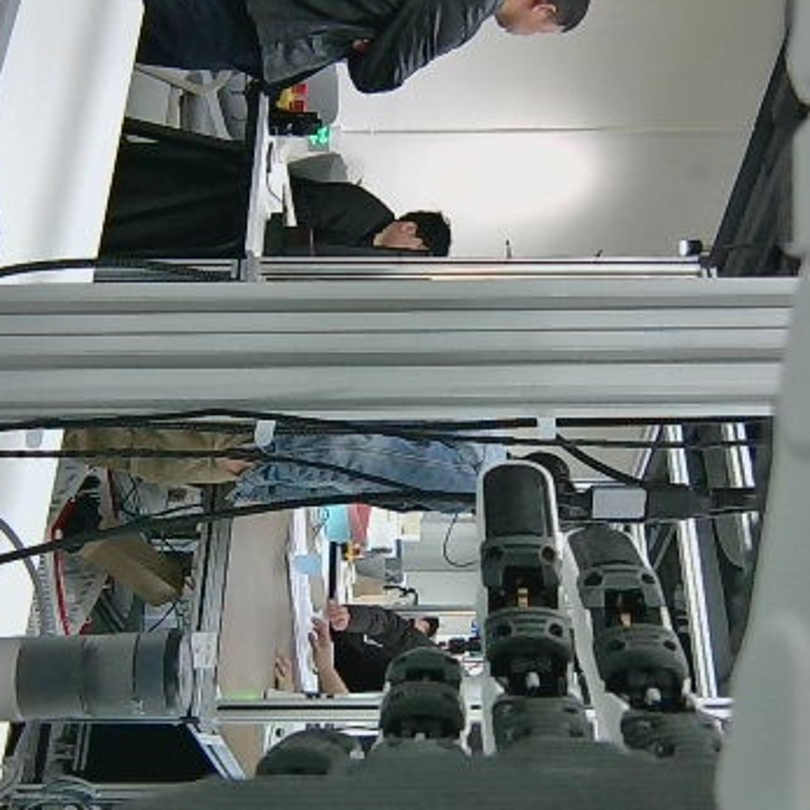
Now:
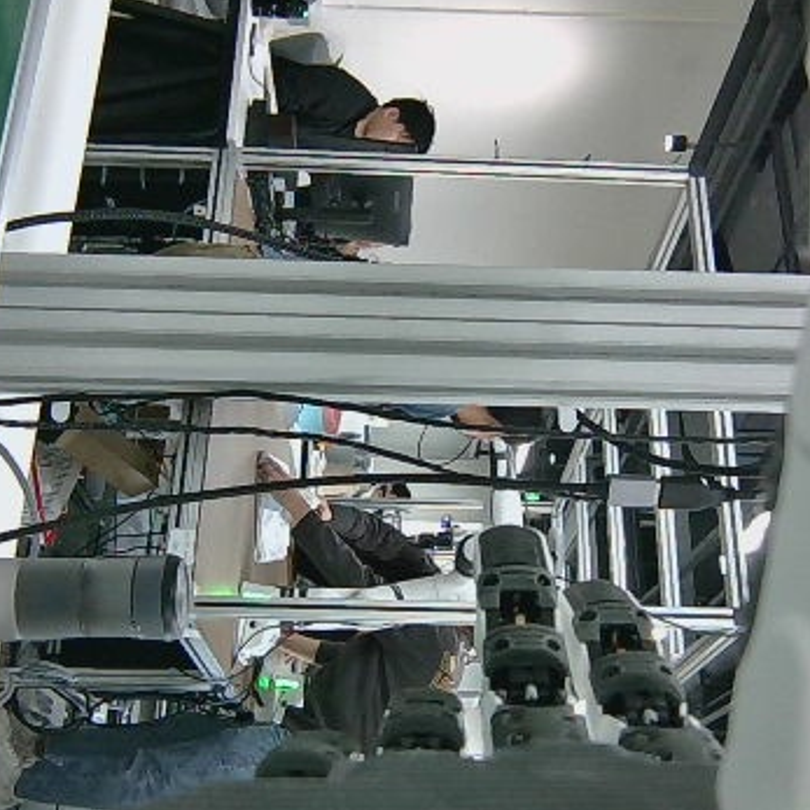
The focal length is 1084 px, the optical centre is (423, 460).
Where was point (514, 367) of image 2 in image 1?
[495, 376]
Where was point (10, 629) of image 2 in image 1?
[11, 709]
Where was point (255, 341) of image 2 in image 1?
[232, 360]
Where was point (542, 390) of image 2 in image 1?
[524, 399]
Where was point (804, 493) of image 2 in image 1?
on the gripper
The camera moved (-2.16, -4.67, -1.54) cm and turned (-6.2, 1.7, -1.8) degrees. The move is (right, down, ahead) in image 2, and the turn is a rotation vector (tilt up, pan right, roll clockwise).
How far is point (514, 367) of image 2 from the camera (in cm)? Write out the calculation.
Same point in image 1: (495, 376)
Lens distortion: small
Corrected for the turn = (495, 376) rotated by (6.2, -1.7, 1.8) degrees = (468, 259)
Shift in y = 259 - 367 = -108 px
Pixels from centre = 259 - 460 = -201 px
Depth = (focal length · move down - pixels from centre · move ahead) / shift = (1084 · (-4.67) - (-201) · (-1.54)) / (-108) = (-5062.28 - 309.54) / (-108) = -5371.82 / (-108) = 49.7 cm
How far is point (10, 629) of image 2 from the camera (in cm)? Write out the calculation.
Same point in image 1: (11, 709)
Lens distortion: small
Corrected for the turn = (11, 709) rotated by (6.2, -1.7, 1.8) degrees = (-24, 577)
Shift in y = 577 - 629 = -52 px
Pixels from centre = 577 - 460 = 117 px
Depth = (focal length · move down - pixels from centre · move ahead) / shift = (1084 · (-4.67) - 117 · (-1.54)) / (-52) = (-5062.28 - (-180.18)) / (-52) = -4882.1 / (-52) = 93.9 cm
